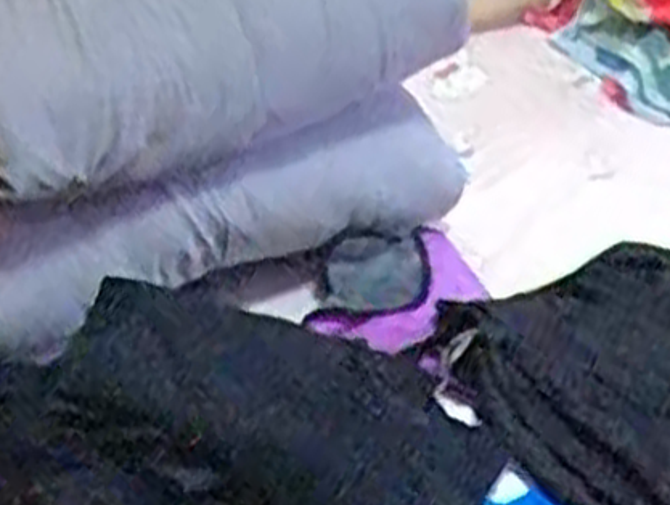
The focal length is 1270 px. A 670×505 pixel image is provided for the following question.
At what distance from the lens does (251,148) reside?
1.175 meters

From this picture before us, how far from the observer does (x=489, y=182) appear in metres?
1.649

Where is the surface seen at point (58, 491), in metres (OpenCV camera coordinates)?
(-0.205, 0.177, 0.932)

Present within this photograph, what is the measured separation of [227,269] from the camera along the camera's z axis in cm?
120.7

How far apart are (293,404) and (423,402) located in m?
0.114

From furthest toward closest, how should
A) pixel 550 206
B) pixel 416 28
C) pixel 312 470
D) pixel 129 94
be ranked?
pixel 550 206
pixel 416 28
pixel 129 94
pixel 312 470

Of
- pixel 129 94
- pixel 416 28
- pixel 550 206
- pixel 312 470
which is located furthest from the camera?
pixel 550 206

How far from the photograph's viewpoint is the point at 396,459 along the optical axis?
38.32 inches

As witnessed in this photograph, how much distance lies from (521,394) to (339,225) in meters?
0.288

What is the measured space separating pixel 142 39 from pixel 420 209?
33.6 cm

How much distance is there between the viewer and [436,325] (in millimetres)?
1164

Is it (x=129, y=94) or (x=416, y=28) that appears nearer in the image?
(x=129, y=94)

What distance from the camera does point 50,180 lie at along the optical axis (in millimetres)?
1056

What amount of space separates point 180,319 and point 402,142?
331 millimetres

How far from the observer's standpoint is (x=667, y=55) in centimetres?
159.1

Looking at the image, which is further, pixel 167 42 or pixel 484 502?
pixel 167 42

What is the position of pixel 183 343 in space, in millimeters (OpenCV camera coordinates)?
(-125, 76, 1050)

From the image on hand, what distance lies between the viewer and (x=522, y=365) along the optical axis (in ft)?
3.489

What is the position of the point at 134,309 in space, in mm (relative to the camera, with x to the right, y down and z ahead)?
(-169, 48, 1063)

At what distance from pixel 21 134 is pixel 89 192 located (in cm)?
9.1

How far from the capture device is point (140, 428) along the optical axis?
96.6 cm

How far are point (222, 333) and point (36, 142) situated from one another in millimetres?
220

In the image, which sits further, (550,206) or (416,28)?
(550,206)
